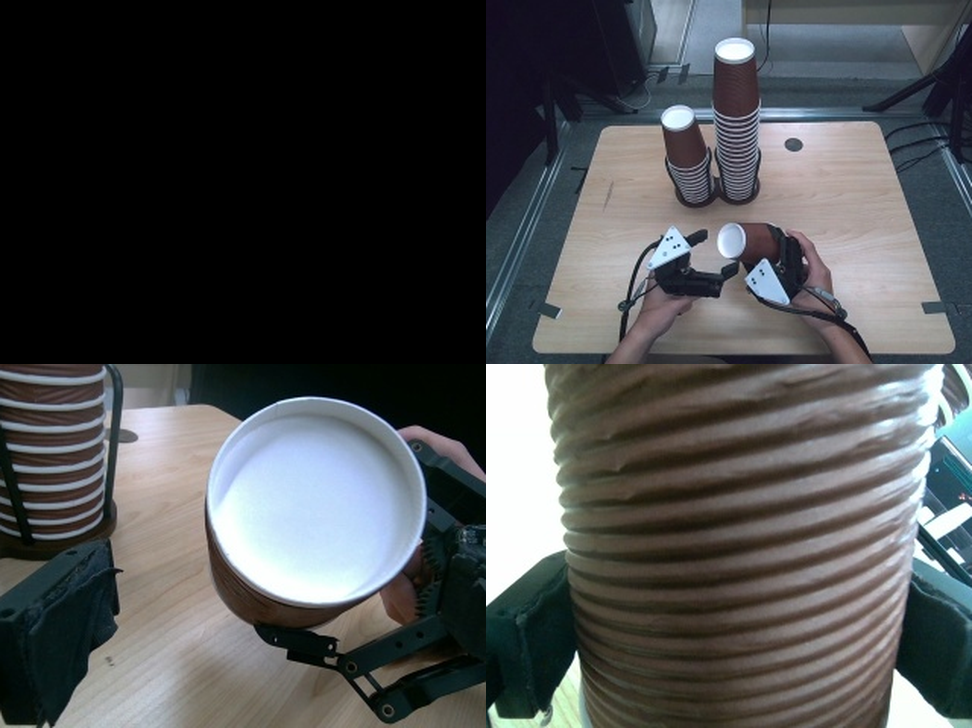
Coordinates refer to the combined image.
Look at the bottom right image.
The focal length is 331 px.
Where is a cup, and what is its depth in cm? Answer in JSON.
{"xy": [740, 546], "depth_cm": 4.8}
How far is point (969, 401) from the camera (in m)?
0.194
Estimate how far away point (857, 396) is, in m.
0.046
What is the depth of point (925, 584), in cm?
7.3
